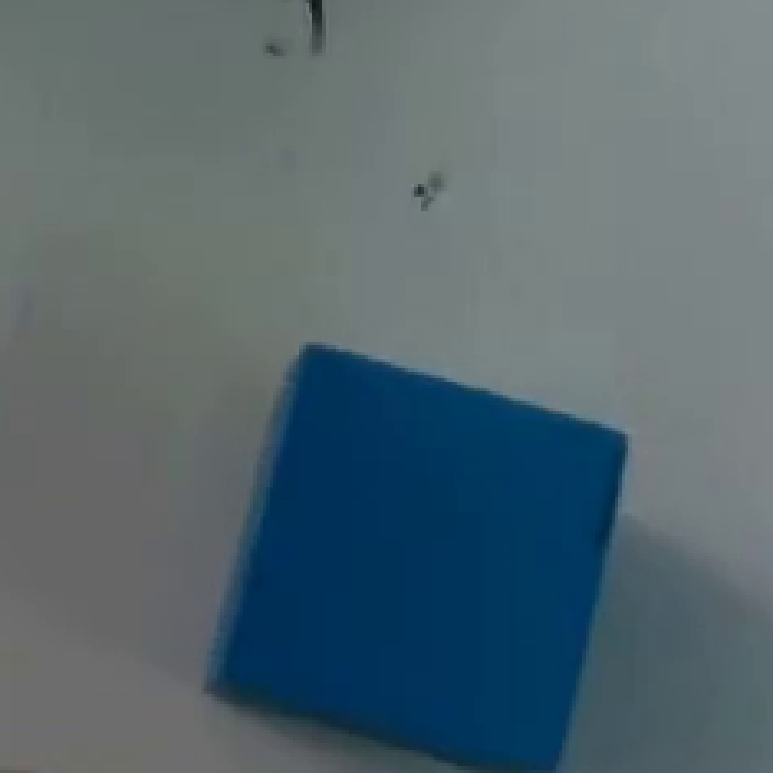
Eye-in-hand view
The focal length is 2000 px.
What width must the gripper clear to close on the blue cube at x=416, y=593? Maybe 0.049 m.
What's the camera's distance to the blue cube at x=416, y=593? 0.280 m, roughly.
